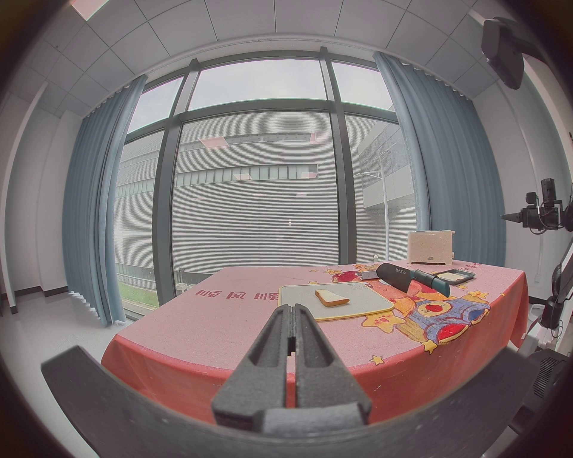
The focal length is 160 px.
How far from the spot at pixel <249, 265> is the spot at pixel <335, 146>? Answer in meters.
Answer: 1.114 m
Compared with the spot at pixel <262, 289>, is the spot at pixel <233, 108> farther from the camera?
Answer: yes
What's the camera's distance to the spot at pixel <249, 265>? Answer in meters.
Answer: The spot at pixel <249, 265> sits about 1.107 m away.
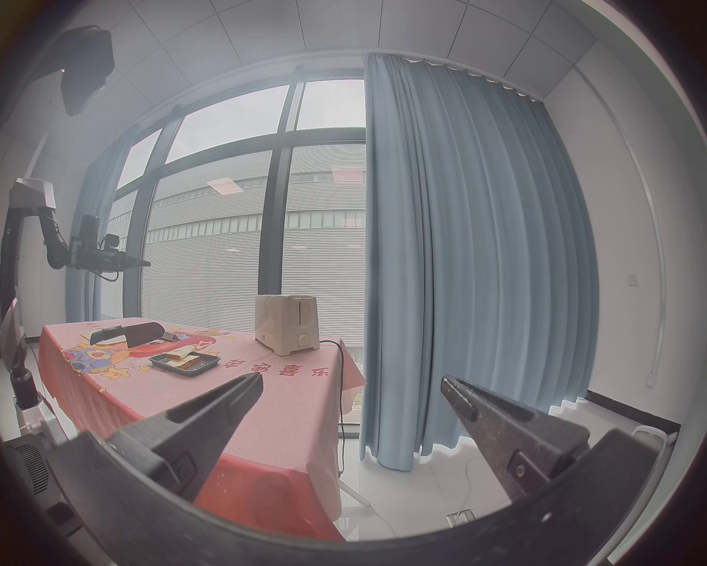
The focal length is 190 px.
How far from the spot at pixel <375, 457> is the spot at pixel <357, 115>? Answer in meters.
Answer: 2.181 m
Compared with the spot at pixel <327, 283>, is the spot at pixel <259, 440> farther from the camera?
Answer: no
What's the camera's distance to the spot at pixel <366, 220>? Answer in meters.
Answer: The spot at pixel <366, 220> sits about 0.900 m away.
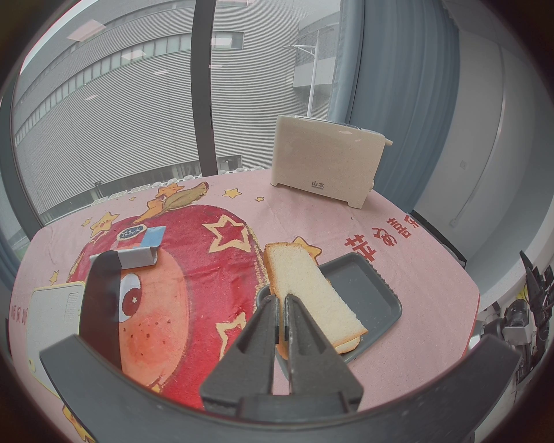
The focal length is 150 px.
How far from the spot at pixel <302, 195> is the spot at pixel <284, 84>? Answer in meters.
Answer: 0.598 m
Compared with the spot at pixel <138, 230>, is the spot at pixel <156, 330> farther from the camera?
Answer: no
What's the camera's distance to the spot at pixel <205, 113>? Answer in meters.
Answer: The spot at pixel <205, 113> sits about 0.472 m away.
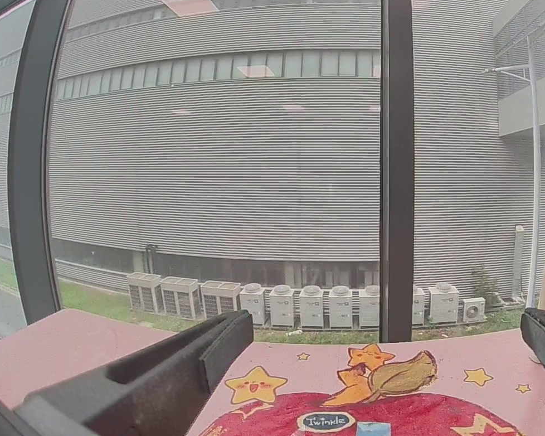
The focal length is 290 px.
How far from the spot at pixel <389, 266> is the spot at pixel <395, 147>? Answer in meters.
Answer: 0.305 m
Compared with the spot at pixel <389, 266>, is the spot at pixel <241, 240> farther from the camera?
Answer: yes
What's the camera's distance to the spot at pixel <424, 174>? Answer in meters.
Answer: The spot at pixel <424, 174> sits about 0.707 m away.
